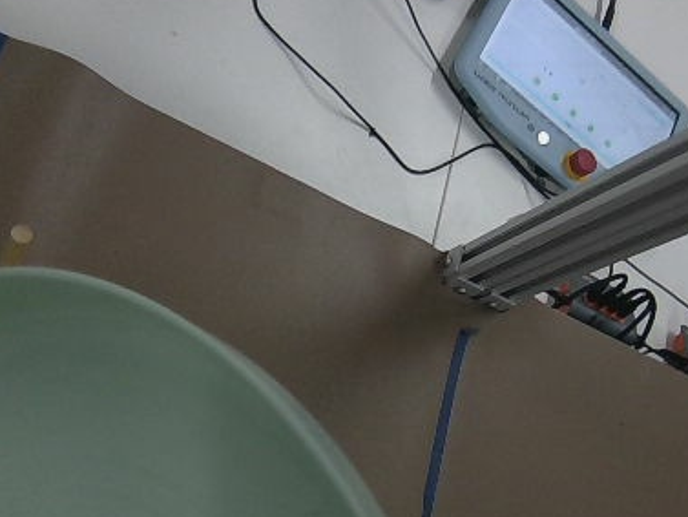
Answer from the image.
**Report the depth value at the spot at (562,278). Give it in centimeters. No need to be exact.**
63 cm

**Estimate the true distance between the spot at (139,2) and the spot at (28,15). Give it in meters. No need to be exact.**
0.10 m

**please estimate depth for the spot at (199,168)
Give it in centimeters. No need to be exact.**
62 cm

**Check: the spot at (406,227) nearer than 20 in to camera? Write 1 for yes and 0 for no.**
0

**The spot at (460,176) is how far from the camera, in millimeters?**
881 mm

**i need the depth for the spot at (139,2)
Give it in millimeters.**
770 mm

